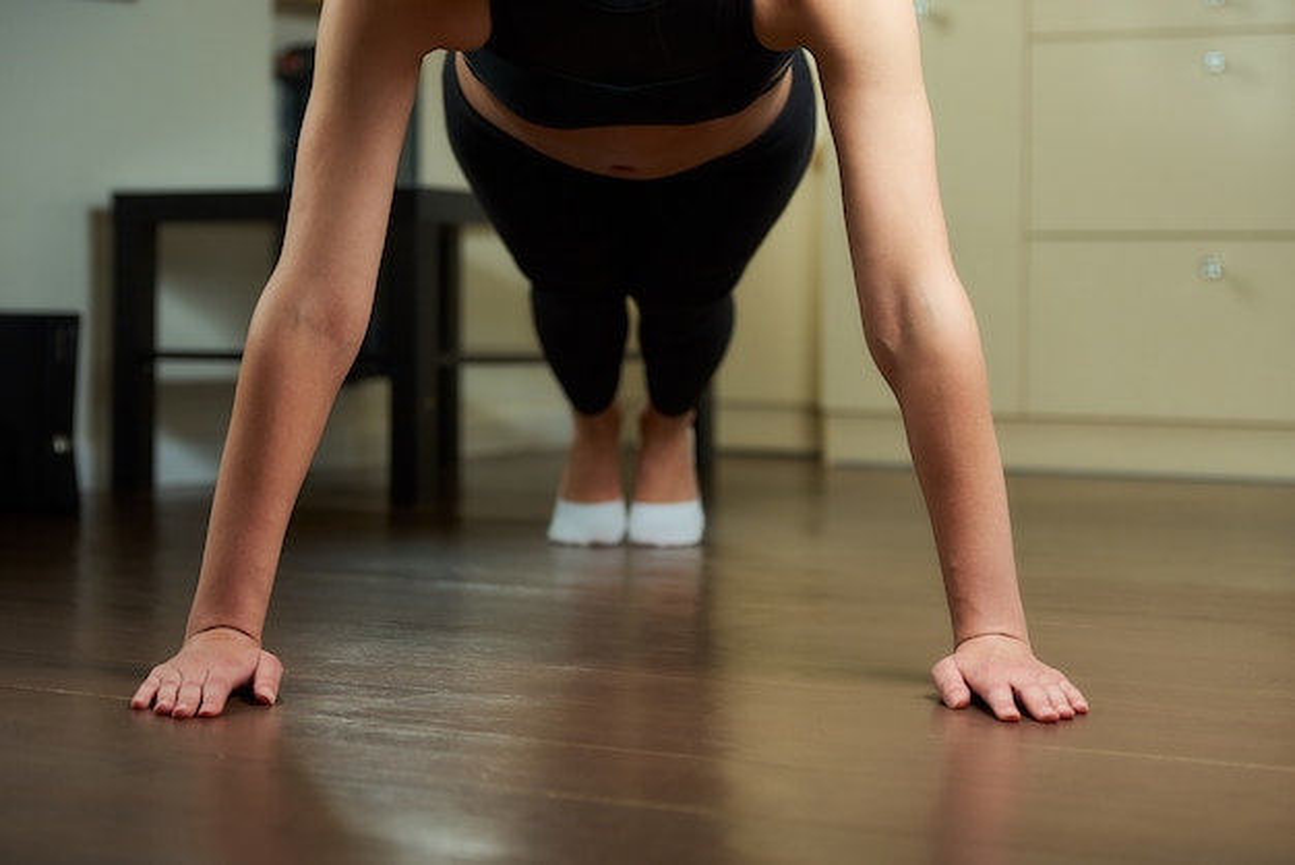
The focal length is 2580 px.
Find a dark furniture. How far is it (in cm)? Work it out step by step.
Position in the image: (385, 350)
Edges: (112, 296), (708, 396)
Apparent size = √((708 − 112)² + (396 − 296)²) = 604 px
Real size ≈ 84.0 cm
Distance = focal length × real size ÷ apparent size = 2580 × 84.0 ÷ 604 = 358.8 cm
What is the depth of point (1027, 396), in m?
4.13
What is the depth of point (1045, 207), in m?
4.12
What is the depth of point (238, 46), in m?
3.96
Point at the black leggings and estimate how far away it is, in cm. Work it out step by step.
Position in the image: (634, 245)
Edges: (509, 249), (762, 241)
Apparent size = √((762 − 509)² + (249 − 241)²) = 253 px
Real size ≈ 27.2 cm
Distance = focal length × real size ÷ apparent size = 2580 × 27.2 ÷ 253 = 277.4 cm
